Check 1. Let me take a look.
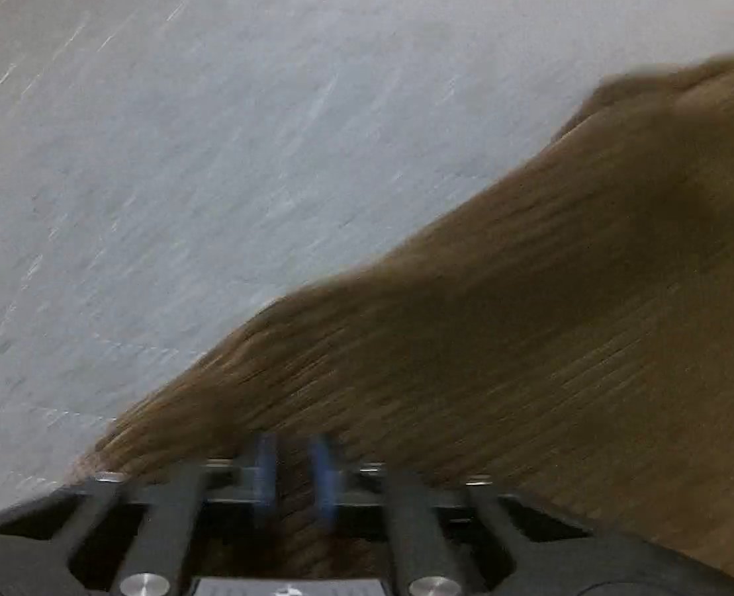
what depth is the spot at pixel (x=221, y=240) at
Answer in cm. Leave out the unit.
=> 21.5
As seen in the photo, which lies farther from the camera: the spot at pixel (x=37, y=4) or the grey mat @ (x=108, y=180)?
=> spot at pixel (x=37, y=4)
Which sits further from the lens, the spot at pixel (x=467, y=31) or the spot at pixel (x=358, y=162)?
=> spot at pixel (x=467, y=31)
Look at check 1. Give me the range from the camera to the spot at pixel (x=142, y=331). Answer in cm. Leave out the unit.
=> 19.6
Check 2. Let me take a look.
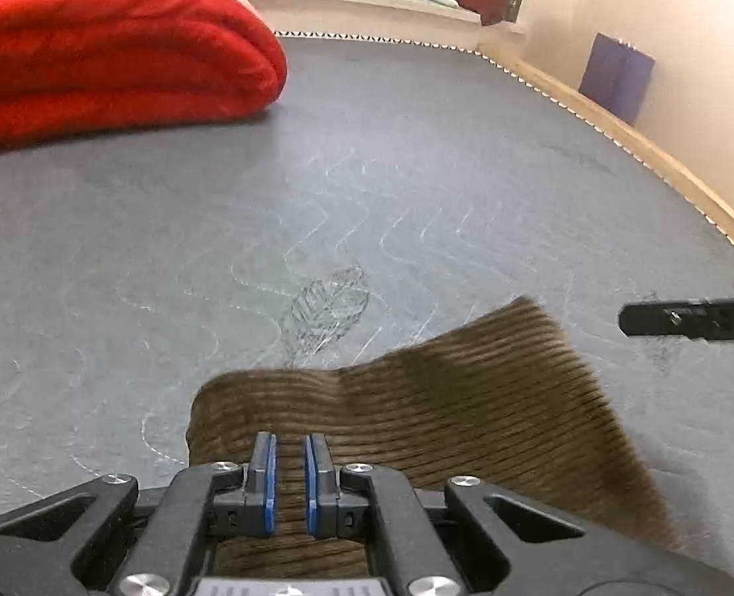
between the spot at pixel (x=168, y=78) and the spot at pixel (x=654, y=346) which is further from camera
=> spot at pixel (x=168, y=78)
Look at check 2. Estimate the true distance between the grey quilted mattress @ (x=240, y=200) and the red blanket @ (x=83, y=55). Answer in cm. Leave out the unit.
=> 26.2
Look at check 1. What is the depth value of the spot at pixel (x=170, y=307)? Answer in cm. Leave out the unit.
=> 20.2
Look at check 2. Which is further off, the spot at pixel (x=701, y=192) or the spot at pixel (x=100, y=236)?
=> spot at pixel (x=701, y=192)
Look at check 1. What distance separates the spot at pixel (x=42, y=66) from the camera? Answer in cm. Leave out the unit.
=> 25.3
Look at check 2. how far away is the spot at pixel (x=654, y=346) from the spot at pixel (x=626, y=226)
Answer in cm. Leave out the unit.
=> 25.6
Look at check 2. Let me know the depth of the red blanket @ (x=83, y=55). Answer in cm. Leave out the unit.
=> 44.4
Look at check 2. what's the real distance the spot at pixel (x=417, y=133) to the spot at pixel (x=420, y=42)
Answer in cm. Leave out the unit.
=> 78.2
